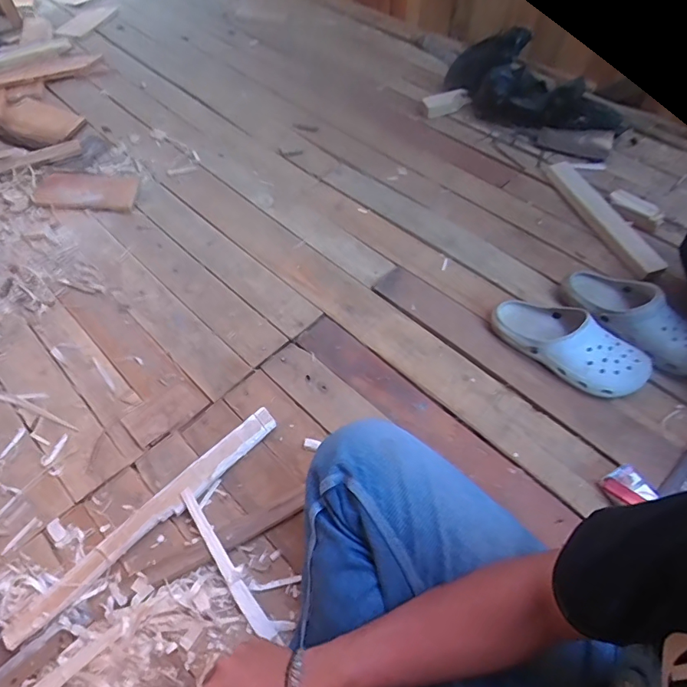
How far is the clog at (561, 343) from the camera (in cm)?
80.6
